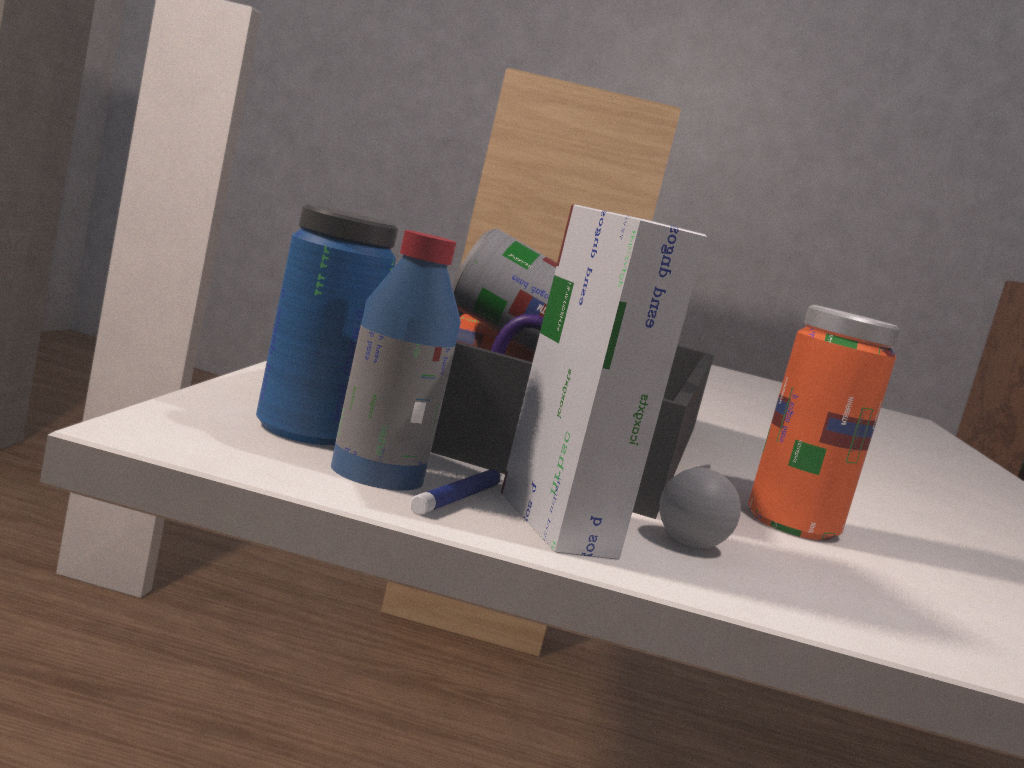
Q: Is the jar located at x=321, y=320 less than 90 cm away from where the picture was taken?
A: Yes
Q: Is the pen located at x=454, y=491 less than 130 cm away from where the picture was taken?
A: Yes
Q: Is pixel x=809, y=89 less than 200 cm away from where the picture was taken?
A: No
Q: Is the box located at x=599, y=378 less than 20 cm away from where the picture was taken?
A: No
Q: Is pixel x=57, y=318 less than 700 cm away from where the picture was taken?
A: Yes
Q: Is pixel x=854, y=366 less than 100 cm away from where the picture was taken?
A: Yes
